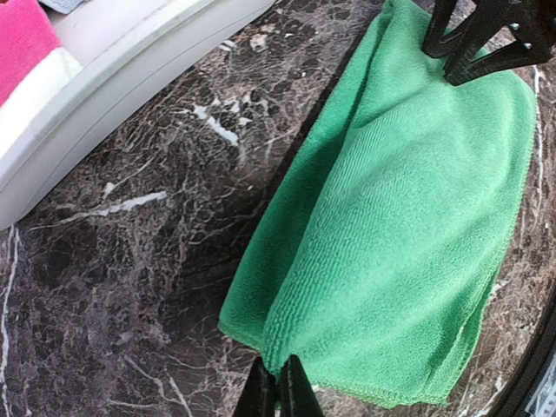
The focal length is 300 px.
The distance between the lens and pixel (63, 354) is 16.6 cm.
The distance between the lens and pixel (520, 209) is 18.6 cm.
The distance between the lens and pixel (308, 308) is 11.1 cm.
